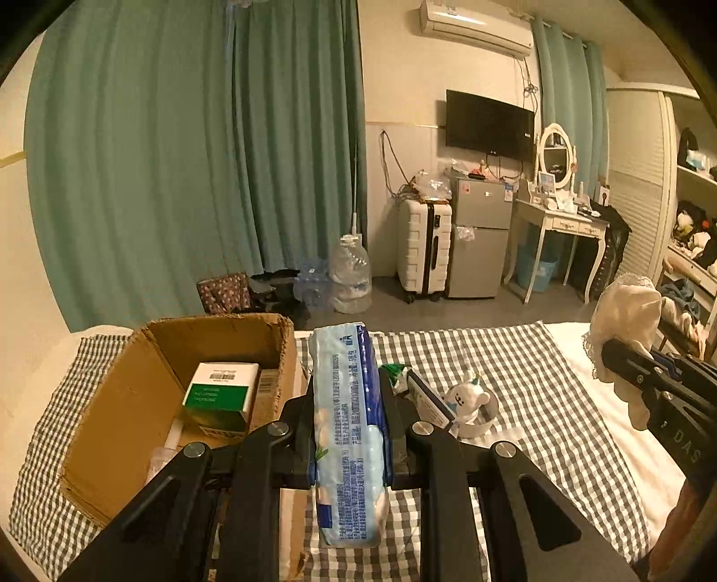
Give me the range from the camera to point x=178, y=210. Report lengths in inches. Estimated at 45 inches.
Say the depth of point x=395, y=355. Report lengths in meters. Roughly 0.45 meters.
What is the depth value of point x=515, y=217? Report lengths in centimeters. Looks like 172 centimeters.
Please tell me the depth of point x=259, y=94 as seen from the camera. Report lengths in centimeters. 147 centimeters.
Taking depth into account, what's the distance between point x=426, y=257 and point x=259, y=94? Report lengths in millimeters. Just about 1656 millimeters.
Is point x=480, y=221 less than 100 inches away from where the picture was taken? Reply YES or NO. YES
